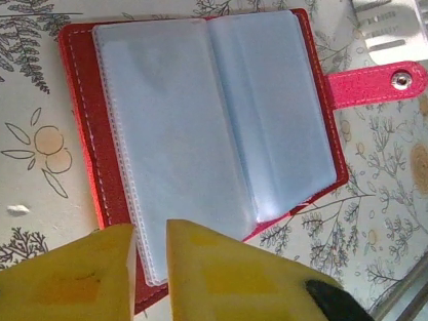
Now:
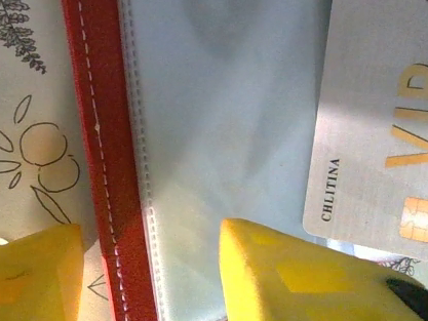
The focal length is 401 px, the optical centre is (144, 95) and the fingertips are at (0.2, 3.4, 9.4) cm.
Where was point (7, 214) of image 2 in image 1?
[26, 188]
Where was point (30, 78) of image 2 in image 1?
[40, 96]
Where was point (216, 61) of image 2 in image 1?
[157, 94]
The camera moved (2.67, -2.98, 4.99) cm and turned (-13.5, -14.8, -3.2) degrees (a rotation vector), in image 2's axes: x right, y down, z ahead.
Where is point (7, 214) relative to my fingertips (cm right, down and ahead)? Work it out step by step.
In image 1: (26, 188)
Lens distortion: small
Corrected for the turn = (26, 188) rotated by (13.5, 14.8, 3.2) degrees = (133, 86)
Parallax in y = 86 - 214 = -128 px
Pixels from centre = 86 - 95 = -9 px
Depth = (focal length * move down - pixels from centre * move ahead) / parallax = (401 * (-2.98) - (-9) * 4.99) / (-128) = (-1194.98 - (-44.91)) / (-128) = -1150.07 / (-128) = 9.0 cm
Right of the camera = (x - centre x) * depth / focal length = (7 - 144) * 9.0 / 401 = -3.1 cm
Down from the camera = (y - centre y) * depth / focal length = (214 - 95) * 9.0 / 401 = 2.7 cm
From the fingertips = (right, down, depth) - fingertips = (-3.1, 2.7, 9.0) - (0.2, 3.4, 9.4) = (-3.3, -0.7, -0.4) cm
Is that point where the fingertips would close? maybe
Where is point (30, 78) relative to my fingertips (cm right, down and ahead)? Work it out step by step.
In image 1: (40, 96)
Lens distortion: small
Corrected for the turn = (40, 96) rotated by (13.5, 14.8, 3.2) degrees = (148, -2)
Parallax in x = 148 - 30 = 118 px
Pixels from centre = 148 - 144 = 4 px
Depth = (focal length * move right - pixels from centre * move ahead) / parallax = (401 * 2.67 - 4 * 4.99) / 118 = (1070.67 - 19.96) / 118 = 1050.71 / 118 = 8.9 cm
Right of the camera = (x - centre x) * depth / focal length = (30 - 144) * 8.9 / 401 = -2.5 cm
Down from the camera = (y - centre y) * depth / focal length = (78 - 95) * 8.9 / 401 = -0.4 cm
From the fingertips = (right, down, depth) - fingertips = (-2.5, -0.4, 8.9) - (0.2, 3.4, 9.4) = (-2.7, -3.8, -0.5) cm
Is that point where the fingertips would close? no
